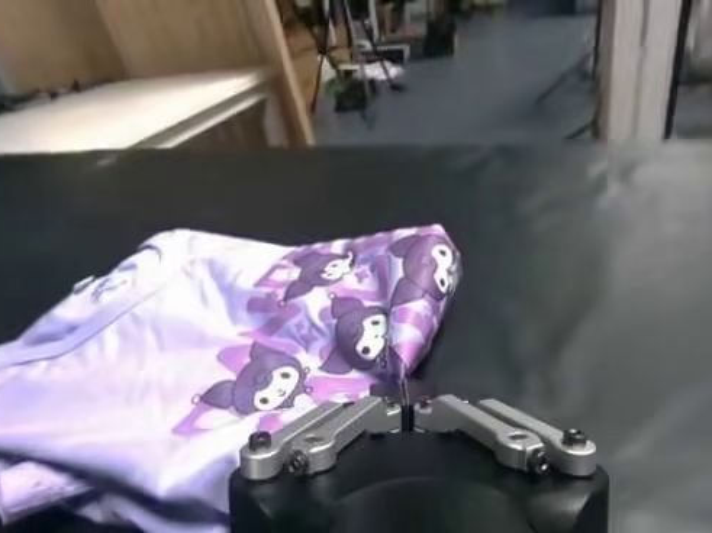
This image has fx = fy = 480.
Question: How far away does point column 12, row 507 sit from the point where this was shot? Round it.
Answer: 20 cm

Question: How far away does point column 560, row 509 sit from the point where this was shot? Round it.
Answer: 13 cm

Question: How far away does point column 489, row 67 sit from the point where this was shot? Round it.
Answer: 401 cm

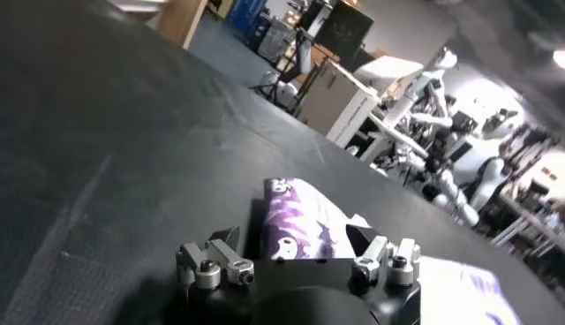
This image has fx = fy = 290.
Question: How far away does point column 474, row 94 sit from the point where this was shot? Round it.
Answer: 664 cm

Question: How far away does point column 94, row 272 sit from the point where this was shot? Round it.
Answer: 15 cm

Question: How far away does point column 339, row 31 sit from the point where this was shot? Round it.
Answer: 206 cm

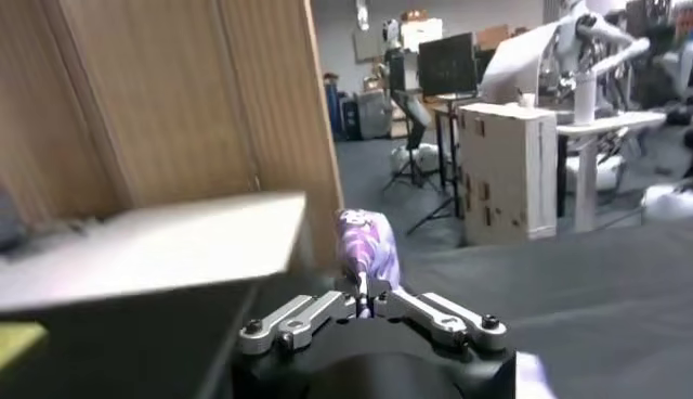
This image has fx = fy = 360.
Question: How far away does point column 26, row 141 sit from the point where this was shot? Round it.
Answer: 137 cm

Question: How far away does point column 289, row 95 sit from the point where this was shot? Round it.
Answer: 110 cm

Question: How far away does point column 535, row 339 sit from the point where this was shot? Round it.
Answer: 41 cm

